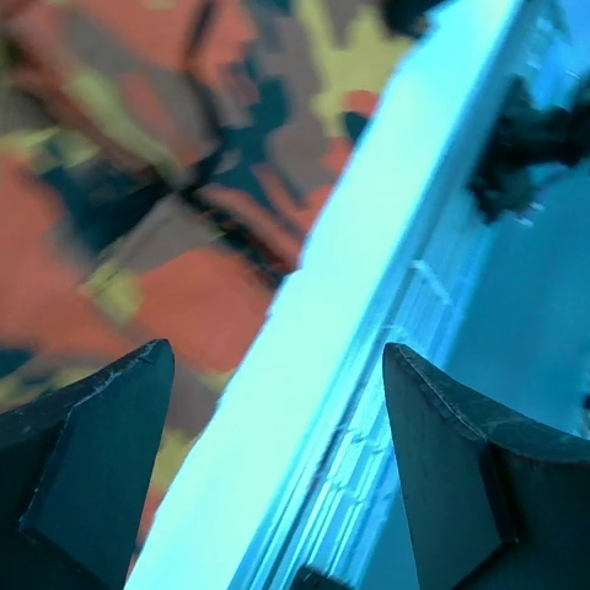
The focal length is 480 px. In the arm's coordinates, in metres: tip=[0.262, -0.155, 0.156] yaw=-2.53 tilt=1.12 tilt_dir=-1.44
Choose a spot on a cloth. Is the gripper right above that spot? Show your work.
Cloth: pixel (125, 162)
Spot straight below the gripper: (116, 341)
Offset right in the image ≈ 0.002 m
Offset up in the image ≈ 0.089 m
Image right, in the arm's axes = (cos(yaw), sin(yaw)) = (cos(-2.53), sin(-2.53)) = (-0.819, -0.574)
Image up, in the arm's axes = (-sin(yaw), cos(yaw)) = (0.574, -0.819)
Move = offset right × image right + offset up × image up = 0.002 × (-0.819, -0.574) + 0.089 × (0.574, -0.819) = (0.049, -0.074) m
Goal = tip + move = (0.262, -0.155) + (0.049, -0.074) = (0.311, -0.229) m
Length of the move = √(0.049² + (-0.074)²) = 0.089 m
Lined up (within 0.02 m)? 0.089 ≥ 0.02, so no
